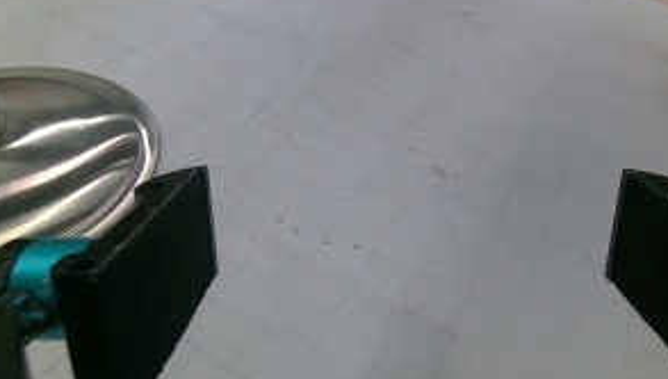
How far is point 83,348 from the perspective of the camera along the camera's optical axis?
0.067 meters

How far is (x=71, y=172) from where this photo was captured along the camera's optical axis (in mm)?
238

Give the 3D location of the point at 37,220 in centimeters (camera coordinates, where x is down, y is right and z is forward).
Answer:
(1.3, -12.7, 21.9)

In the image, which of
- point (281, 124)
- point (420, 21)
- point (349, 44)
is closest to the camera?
point (281, 124)

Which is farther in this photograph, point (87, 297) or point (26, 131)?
point (26, 131)

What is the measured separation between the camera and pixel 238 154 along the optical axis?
27.0cm

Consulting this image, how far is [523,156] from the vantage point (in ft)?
0.977

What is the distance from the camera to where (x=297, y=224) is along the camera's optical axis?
24.2 cm

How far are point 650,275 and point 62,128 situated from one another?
10.22 inches

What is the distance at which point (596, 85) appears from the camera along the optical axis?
14.28 inches

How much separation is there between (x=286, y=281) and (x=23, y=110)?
16.2 cm

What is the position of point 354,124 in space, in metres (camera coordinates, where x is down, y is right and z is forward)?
(-0.040, 0.013, 0.299)

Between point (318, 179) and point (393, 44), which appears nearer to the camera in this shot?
point (318, 179)

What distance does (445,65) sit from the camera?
355 millimetres

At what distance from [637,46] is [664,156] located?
151 millimetres

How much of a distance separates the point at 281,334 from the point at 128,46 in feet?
0.736

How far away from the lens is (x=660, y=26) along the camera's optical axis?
17.59 inches

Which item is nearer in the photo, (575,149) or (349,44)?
(575,149)

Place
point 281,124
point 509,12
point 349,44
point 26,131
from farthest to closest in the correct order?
point 509,12 → point 349,44 → point 281,124 → point 26,131

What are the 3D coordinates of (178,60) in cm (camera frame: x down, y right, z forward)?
(-8.4, -10.0, 32.1)

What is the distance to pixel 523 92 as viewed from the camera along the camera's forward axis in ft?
1.130

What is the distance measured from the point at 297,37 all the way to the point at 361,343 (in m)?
0.234

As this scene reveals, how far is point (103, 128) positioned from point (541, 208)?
239 millimetres
